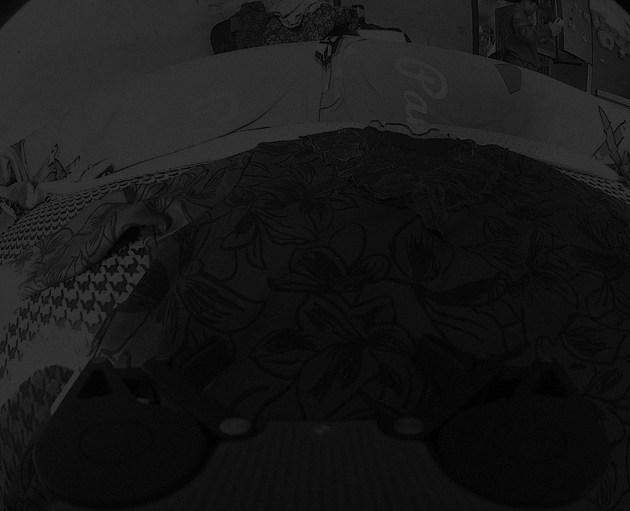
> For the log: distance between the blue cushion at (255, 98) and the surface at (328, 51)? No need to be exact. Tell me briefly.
About 14cm apart.
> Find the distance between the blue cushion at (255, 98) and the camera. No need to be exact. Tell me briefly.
Roughly 38cm from the viewpoint.
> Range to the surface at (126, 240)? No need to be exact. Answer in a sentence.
Its depth is about 25cm.
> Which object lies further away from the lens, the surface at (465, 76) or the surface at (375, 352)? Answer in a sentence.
The surface at (465, 76) is the more distant one.
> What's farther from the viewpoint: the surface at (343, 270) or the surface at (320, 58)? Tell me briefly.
Looks like the surface at (320, 58).
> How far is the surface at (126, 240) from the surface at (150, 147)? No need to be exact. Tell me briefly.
Approximately 23cm.
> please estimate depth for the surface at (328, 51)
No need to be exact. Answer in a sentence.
That's 35cm.
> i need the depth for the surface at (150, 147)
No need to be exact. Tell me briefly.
Looks like 39cm.
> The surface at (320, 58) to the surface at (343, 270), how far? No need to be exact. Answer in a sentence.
That's roughly 36cm.
